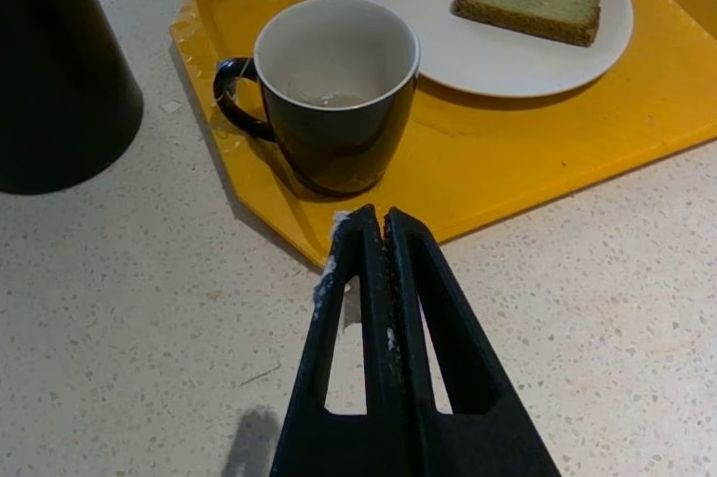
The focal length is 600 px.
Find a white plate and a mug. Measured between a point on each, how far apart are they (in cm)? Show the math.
White plate: pixel (487, 59), depth ≈ 45.5 cm
Mug: pixel (334, 62), depth ≈ 38.2 cm
Offset in the image plane ≈ 12.1 cm
Depth offset = 45.5 - 38.2 = 7.3 cm
Distance = sqrt(offset in the image plane^2 + depth offset^2) = sqrt(12.1^2 + 7.3^2) = 14.1 cm
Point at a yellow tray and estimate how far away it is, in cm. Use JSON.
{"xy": [495, 155], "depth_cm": 42.1}
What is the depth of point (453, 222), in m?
0.381
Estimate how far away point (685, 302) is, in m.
0.360
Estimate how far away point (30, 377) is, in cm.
34.0
